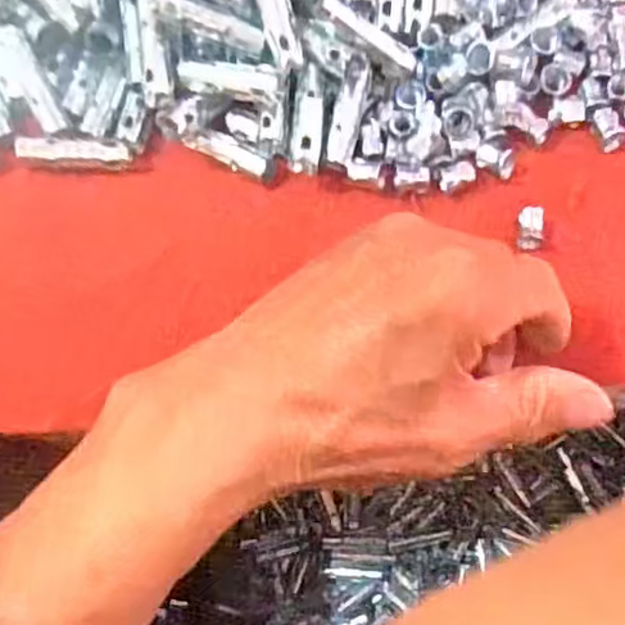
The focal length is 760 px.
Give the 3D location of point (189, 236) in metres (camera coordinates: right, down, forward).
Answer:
(-0.043, -0.026, 0.304)

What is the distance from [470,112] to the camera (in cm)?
29.3

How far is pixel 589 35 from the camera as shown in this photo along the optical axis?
298mm

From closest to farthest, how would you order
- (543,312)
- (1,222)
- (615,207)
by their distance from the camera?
(543,312) < (615,207) < (1,222)

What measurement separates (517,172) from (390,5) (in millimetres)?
74

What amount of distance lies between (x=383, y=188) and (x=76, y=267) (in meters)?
0.116

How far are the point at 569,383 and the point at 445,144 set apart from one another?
106mm

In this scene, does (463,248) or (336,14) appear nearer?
(463,248)

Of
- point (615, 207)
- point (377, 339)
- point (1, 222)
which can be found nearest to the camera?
point (377, 339)

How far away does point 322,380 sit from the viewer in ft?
0.704

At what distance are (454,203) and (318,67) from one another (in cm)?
6.9

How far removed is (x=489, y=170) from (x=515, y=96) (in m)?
0.027

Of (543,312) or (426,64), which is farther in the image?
(426,64)

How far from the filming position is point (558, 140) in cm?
29.3

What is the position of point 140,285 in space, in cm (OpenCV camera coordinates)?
(-6.0, -0.7, 29.8)

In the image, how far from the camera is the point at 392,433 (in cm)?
21.8

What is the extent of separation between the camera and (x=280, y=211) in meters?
0.302

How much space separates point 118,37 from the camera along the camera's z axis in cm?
31.7

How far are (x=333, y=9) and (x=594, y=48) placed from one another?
0.325 ft

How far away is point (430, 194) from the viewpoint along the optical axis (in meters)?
0.293

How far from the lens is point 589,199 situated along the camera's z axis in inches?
11.17

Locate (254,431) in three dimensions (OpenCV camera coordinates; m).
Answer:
(-0.015, 0.034, 0.212)

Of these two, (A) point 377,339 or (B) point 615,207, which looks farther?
(B) point 615,207
